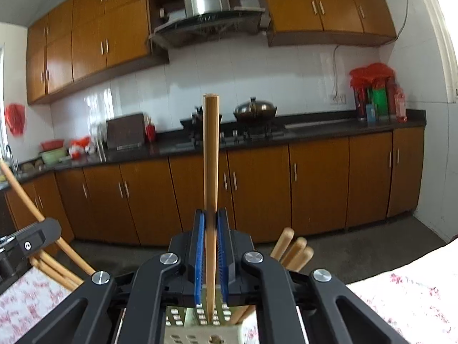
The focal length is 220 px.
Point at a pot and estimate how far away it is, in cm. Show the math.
Position in the image: (253, 110)
Edges: (235, 109), (276, 109)
Apparent size = 276 - 235 = 41 px
True size ≈ 29.1 cm
Depth = focal length · true size / apparent size = 220 · 29.1 / 41 = 156.1 cm
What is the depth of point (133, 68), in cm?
177.1
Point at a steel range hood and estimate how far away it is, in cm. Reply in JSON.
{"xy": [210, 18], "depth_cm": 128.7}
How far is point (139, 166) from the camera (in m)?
1.452
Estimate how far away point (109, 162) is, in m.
1.491
